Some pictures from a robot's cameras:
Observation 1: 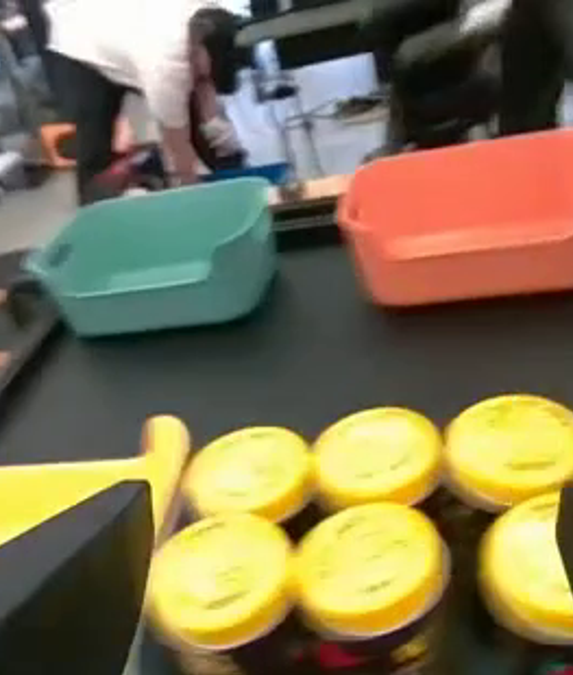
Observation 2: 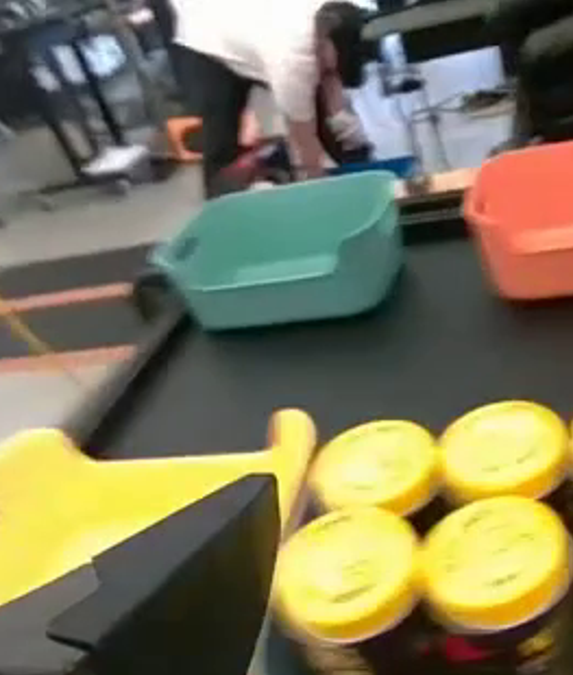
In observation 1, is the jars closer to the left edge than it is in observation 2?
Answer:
yes
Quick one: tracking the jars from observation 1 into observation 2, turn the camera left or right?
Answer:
right
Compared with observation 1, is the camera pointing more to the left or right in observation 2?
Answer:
left
